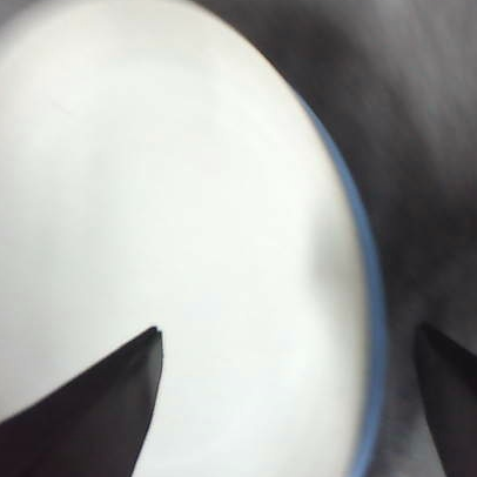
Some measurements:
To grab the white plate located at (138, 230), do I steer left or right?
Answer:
Pretty sure it's left.
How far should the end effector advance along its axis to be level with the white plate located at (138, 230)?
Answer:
I'd say 0.084 metres.
